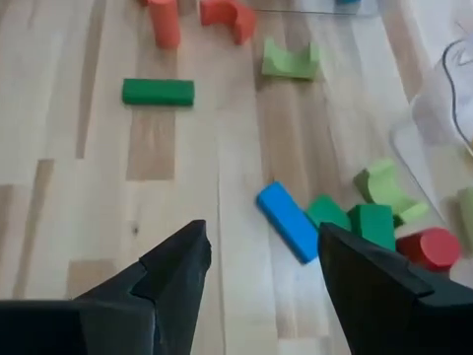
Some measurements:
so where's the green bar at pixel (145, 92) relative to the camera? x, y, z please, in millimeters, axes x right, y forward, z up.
(-93, 331, 91)
